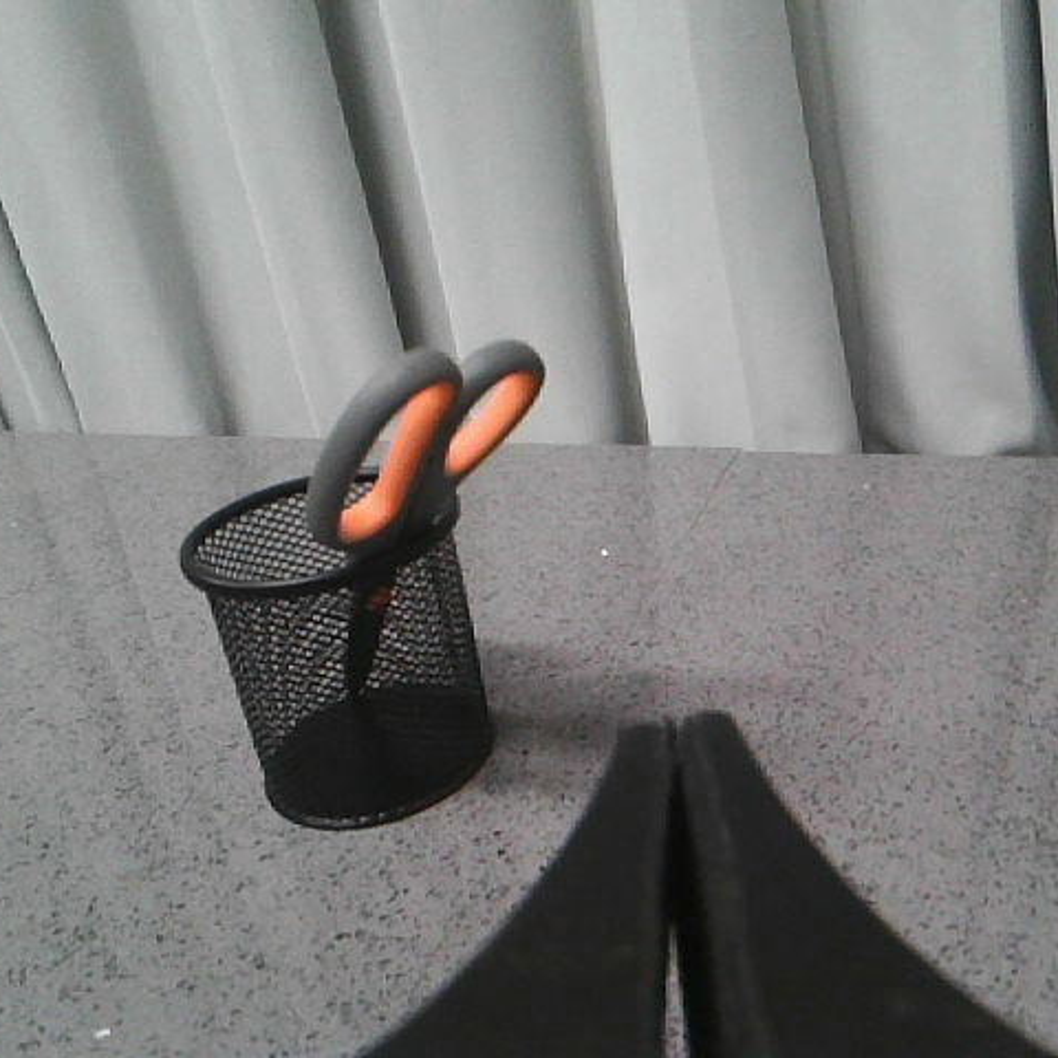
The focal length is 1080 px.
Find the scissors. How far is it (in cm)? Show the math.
Pixel: (444, 439)
Endpoints: (336, 547), (478, 351)
Size in the image = sqrt((478 - 336)^2 + (547 - 351)^2) = 242 px
Physical size: about 7.1 cm
Depth = focal length * physical size / size in the image = 1080 * 7.1 / 242 = 31.7 cm
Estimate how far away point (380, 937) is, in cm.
31.9
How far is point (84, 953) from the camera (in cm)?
32.4
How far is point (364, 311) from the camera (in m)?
0.689
